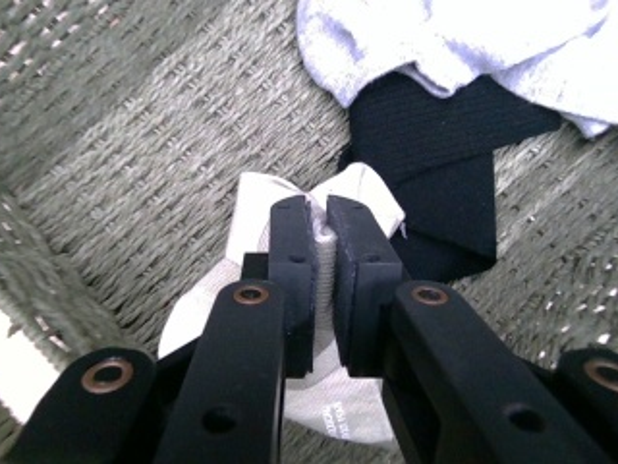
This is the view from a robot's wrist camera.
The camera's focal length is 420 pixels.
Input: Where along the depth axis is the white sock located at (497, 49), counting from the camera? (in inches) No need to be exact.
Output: approximately 7 inches
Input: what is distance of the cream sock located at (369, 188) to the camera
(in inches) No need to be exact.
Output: approximately 7 inches
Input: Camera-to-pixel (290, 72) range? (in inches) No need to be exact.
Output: approximately 8 inches
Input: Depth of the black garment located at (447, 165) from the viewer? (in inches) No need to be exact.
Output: approximately 8 inches
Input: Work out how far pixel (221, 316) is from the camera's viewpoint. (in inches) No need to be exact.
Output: approximately 3 inches
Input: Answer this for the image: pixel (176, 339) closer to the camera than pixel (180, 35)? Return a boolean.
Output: true
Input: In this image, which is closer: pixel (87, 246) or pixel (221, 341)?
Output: pixel (221, 341)
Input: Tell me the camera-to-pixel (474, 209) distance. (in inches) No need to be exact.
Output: approximately 8 inches
